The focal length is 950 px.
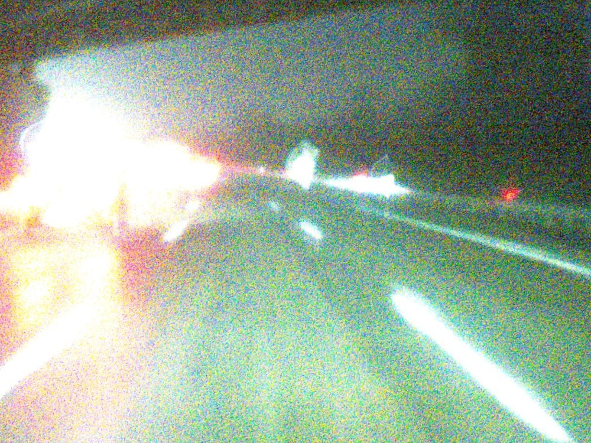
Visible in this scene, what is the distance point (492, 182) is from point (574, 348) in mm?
44457

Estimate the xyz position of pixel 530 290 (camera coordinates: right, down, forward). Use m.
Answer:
(3.02, 0.85, 12.32)

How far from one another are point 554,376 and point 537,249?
39.5ft

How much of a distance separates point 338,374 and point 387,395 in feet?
2.27

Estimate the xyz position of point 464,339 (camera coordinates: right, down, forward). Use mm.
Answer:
(1535, 1017, 8710)

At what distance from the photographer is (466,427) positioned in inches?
227

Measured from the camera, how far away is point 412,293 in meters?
11.8

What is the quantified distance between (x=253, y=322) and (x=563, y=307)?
374cm

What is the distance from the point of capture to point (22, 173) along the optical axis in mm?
18500

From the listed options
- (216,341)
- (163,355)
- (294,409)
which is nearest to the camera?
(294,409)

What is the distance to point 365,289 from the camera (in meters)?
12.3

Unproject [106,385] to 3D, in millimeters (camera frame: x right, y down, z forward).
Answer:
(-1323, 1093, 6769)

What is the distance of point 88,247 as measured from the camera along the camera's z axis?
18.4m

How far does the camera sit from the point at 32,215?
1843 cm

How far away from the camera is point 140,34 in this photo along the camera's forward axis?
26.9 meters

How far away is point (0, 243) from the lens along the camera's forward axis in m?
18.5

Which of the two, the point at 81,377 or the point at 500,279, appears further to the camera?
the point at 500,279

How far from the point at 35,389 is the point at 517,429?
322cm

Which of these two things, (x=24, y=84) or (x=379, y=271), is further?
(x=24, y=84)

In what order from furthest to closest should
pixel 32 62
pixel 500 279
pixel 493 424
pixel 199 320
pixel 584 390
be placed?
pixel 32 62, pixel 500 279, pixel 199 320, pixel 584 390, pixel 493 424

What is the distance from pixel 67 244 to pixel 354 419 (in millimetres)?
13291

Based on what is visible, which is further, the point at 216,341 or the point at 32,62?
the point at 32,62

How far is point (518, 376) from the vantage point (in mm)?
7112
